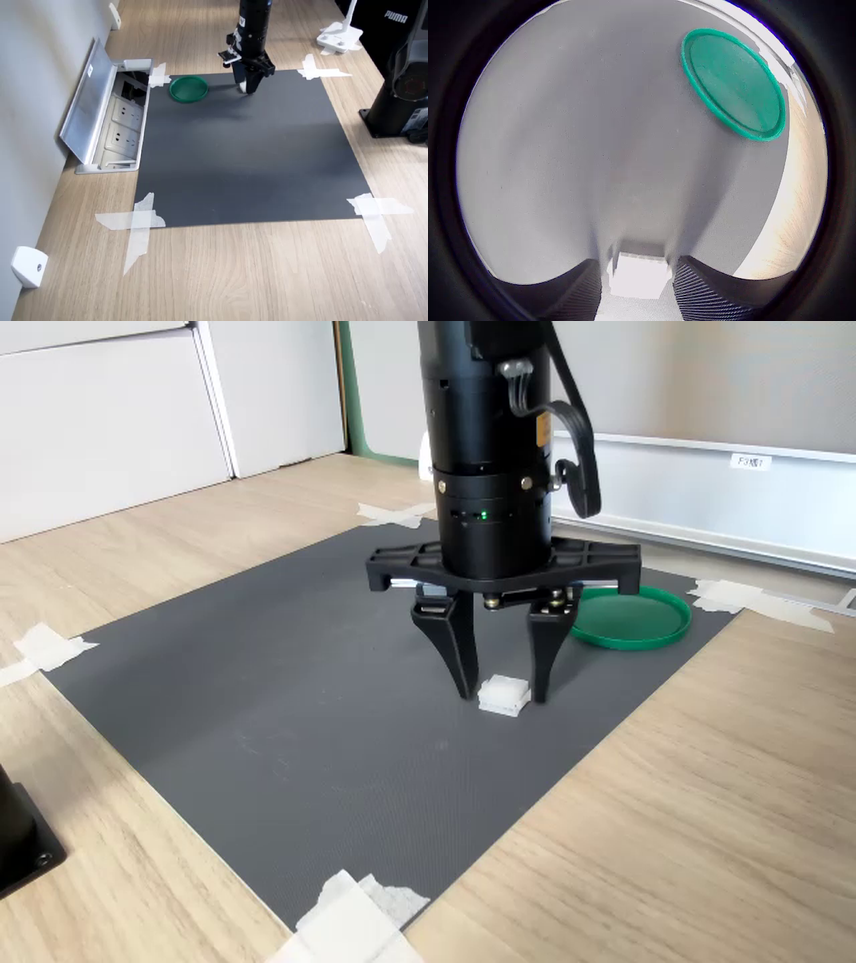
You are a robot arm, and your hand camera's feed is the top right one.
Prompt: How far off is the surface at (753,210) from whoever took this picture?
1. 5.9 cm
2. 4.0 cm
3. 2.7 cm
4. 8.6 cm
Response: 4

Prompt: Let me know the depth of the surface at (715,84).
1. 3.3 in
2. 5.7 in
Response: 1

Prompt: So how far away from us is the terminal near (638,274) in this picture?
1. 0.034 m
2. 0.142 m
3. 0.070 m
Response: 3

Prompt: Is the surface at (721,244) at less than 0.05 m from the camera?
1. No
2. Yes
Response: 1

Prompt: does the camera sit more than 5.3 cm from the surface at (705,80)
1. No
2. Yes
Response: 2

